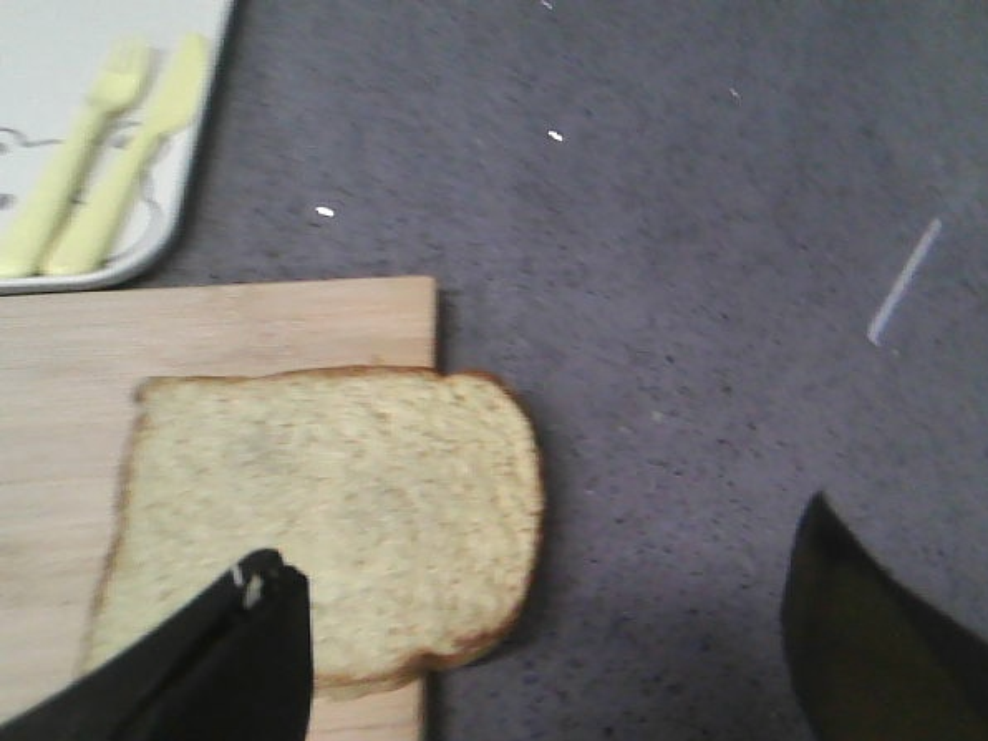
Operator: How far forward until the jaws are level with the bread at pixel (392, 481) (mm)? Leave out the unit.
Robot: 160
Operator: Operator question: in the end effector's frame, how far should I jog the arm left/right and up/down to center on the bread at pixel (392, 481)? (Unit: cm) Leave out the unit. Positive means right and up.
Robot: -5.1, -6.5
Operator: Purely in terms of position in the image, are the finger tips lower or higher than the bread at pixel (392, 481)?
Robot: lower
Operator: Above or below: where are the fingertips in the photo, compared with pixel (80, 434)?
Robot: below
